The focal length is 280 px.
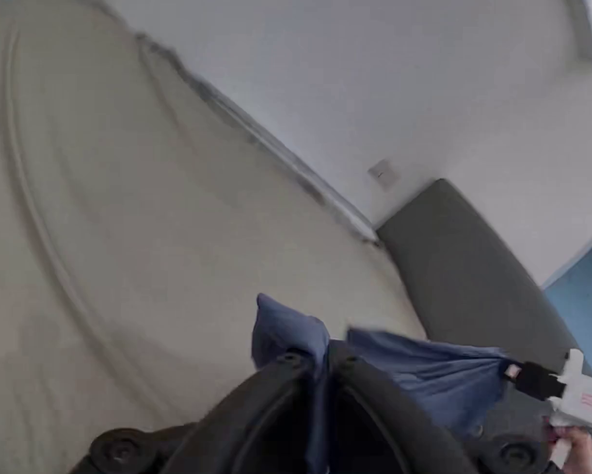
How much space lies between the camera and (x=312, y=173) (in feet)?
4.301

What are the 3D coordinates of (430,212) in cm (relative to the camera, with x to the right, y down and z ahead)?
(70.5, -12.4, 132.6)

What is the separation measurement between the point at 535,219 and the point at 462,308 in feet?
1.803

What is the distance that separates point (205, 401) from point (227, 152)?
0.674m

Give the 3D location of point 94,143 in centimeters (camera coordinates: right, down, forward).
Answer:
(-37.2, -16.3, 40.0)

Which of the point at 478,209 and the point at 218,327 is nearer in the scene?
the point at 218,327

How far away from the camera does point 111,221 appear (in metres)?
0.360

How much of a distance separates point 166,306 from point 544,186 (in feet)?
4.965

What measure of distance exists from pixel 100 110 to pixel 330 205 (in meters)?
0.922

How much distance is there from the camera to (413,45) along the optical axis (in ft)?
3.026

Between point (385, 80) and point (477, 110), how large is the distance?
55.3cm

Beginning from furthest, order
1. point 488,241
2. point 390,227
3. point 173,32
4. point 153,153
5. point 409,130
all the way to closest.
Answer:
1. point 390,227
2. point 409,130
3. point 488,241
4. point 173,32
5. point 153,153

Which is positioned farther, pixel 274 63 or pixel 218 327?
pixel 274 63

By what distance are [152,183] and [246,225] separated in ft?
0.774

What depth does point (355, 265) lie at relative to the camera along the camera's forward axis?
0.998 metres

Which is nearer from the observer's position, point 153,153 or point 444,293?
point 153,153

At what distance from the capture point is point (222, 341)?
0.394 meters

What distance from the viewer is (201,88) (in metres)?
0.941

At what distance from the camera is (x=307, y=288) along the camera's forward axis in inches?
26.15

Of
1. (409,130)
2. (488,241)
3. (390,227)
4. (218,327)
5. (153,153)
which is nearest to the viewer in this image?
(218,327)

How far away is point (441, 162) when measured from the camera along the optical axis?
1318mm

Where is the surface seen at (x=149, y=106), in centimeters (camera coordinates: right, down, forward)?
(-38.9, -32.9, 60.1)

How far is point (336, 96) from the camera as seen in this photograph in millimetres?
1080
